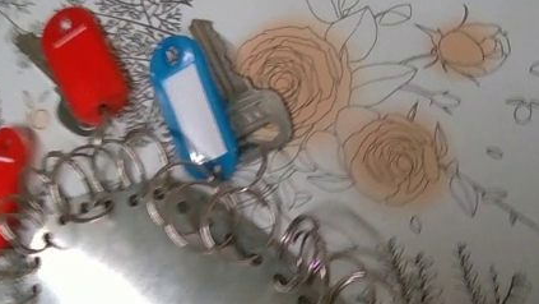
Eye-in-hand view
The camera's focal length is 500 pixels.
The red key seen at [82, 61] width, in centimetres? 2.2 centimetres.
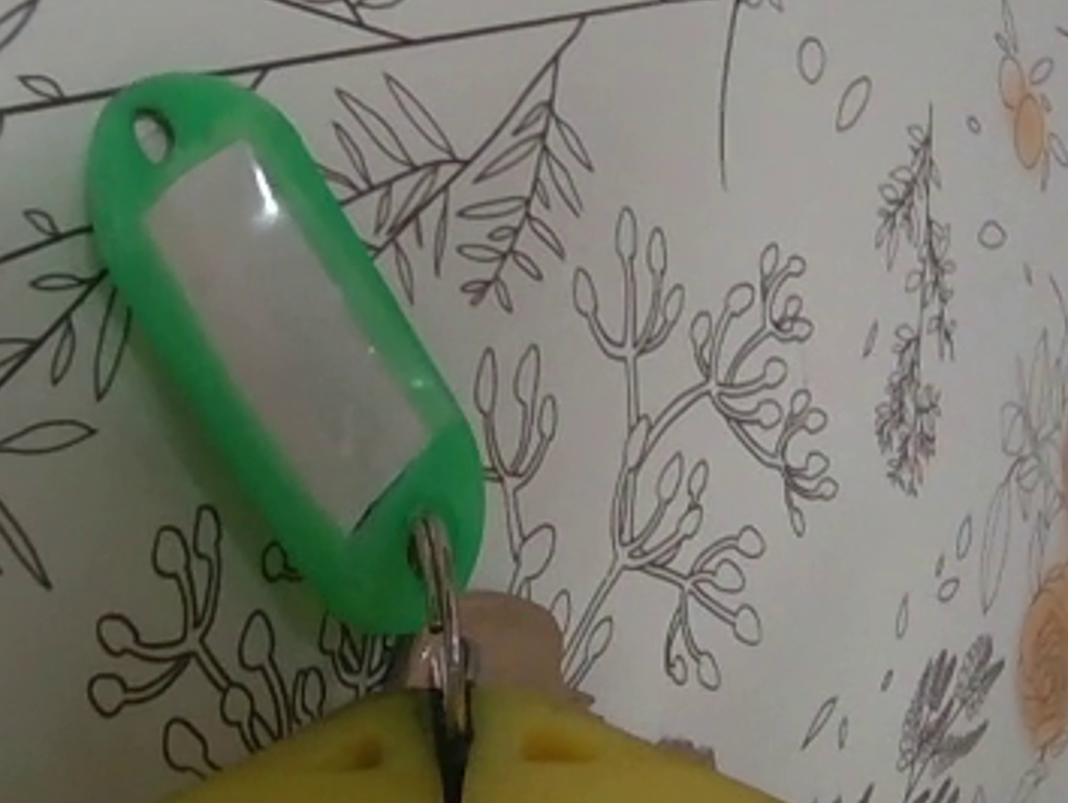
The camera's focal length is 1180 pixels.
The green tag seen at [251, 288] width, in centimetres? 1.7 centimetres.
